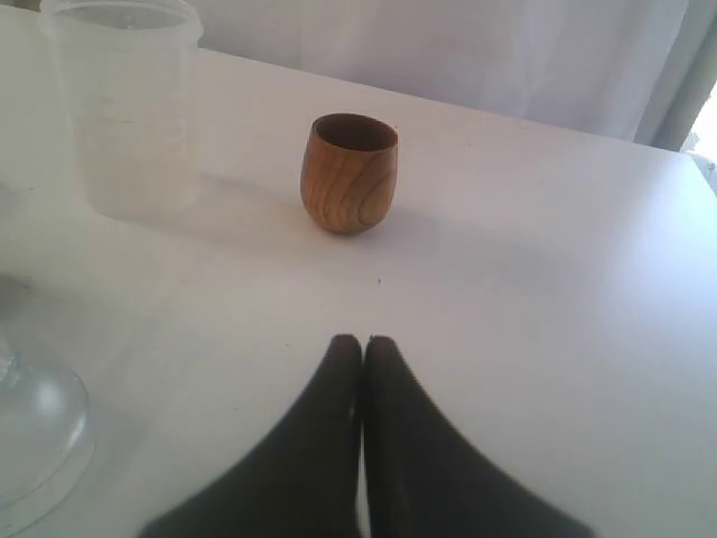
Question: Which way should a wrist camera swing, right or left, to re-center its view from the brown wooden cup at pixel (348, 172) to the frosted translucent cup at pixel (127, 101)?
Answer: left

Question: To slide the brown wooden cup at pixel (348, 172) away from the frosted translucent cup at pixel (127, 101), which way do I push it, right or left, from the camera's view?
Answer: right

